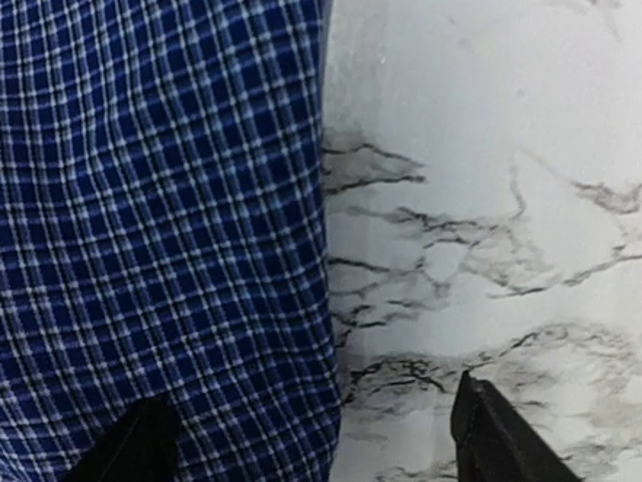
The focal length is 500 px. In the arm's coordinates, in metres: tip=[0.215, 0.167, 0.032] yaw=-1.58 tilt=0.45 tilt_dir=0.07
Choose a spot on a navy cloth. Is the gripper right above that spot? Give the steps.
Navy cloth: at (83, 6)
Spot straight below the gripper: (302, 416)
Gap right in the picture ≈ -0.048 m
Gap up in the picture ≈ 0.089 m
Picture right, in the arm's axes = (cos(yaw), sin(yaw)) = (cos(-1.58), sin(-1.58)) = (-0.009, -1.000)
Picture up, in the arm's axes = (-sin(yaw), cos(yaw)) = (1.000, -0.009)
Move = gap right × picture right + gap up × picture up = -0.048 × (-0.009, -1.000) + 0.089 × (1.000, -0.009) = (0.089, 0.047) m
Goal = tip + move = (0.215, 0.167) + (0.089, 0.047) = (0.304, 0.214) m
Distance to move = √(0.089² + 0.047²) = 0.101 m
Lined up (within 0.02 m)? 0.101 ≥ 0.02, so no
